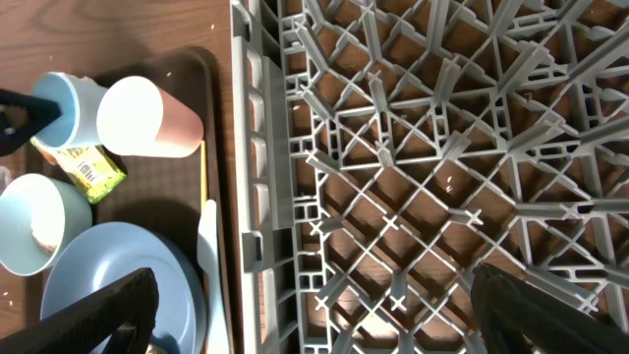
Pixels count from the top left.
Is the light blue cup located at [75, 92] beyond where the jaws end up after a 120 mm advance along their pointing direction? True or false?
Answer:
True
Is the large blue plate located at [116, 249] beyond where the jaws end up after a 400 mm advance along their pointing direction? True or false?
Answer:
False
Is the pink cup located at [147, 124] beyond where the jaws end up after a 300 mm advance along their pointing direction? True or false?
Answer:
False
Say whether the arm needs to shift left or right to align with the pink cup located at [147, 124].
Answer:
left
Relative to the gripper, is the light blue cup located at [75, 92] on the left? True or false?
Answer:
True
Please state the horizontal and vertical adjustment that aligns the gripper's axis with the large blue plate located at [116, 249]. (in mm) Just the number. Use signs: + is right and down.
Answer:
-230, 162
